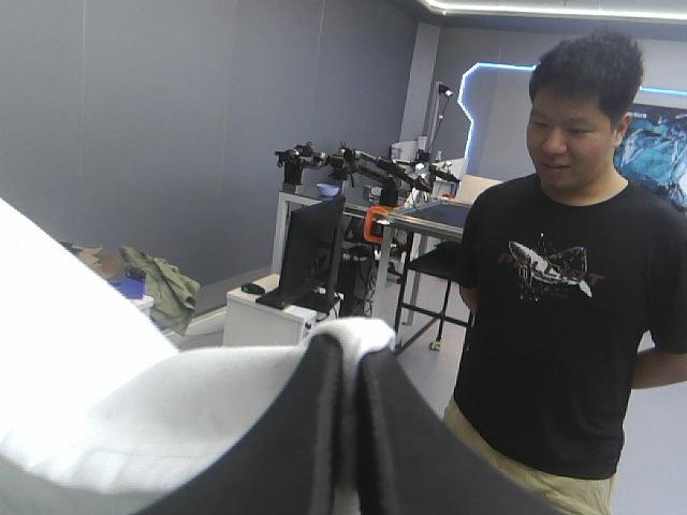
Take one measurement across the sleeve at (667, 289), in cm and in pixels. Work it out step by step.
Physical size ≈ 18.7 cm
Endpoints: (667, 244), (667, 351)
Size in pixels = 351 - 244 = 107 px
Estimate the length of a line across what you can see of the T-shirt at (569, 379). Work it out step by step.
Physical size ≈ 50.8 cm
Endpoints: (568, 475), (573, 206)
Size in pixels = sqrt((573 - 568)^2 + (475 - 206)^2) = 269 px
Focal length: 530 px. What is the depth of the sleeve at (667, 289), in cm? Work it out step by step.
Distance from the camera = focal length * physical size / size in pixels = 530 * 18.7 / 107 = 92.6 cm
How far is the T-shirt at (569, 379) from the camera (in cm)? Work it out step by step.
Distance from the camera = focal length * physical size / size in pixels = 530 * 50.8 / 269 = 100.1 cm
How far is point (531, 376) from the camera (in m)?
1.004
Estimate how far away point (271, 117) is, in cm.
374.5
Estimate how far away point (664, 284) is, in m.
0.878
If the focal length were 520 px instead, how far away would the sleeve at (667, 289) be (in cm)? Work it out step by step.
Distance from the camera = focal length * physical size / size in pixels = 520 * 18.7 / 107 = 90.9 cm
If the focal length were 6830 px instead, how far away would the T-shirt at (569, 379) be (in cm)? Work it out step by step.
Distance from the camera = focal length * physical size / size in pixels = 6830 * 50.8 / 269 = 1289.8 cm
